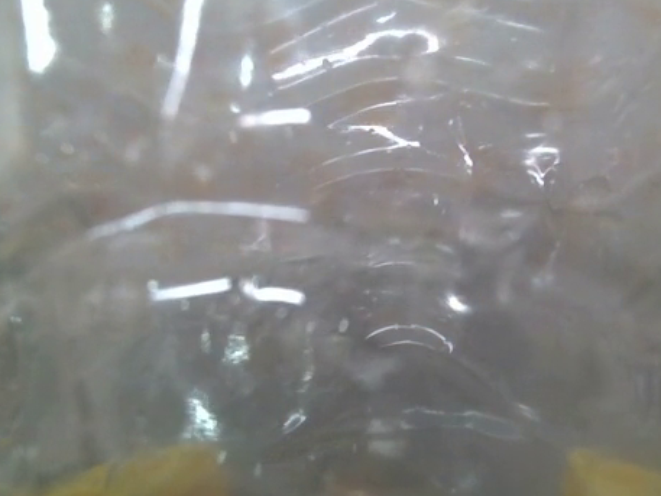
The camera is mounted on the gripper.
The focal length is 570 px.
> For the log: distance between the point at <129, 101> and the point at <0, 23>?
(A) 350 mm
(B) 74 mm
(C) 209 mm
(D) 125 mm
B
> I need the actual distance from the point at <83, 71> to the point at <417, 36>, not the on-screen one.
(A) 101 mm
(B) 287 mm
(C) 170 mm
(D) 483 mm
C
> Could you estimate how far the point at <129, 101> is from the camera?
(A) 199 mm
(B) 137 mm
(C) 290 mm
C
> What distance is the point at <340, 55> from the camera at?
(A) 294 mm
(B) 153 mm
A
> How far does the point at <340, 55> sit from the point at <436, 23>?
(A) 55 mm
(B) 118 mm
A
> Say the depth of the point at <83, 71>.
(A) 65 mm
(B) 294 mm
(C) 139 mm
B
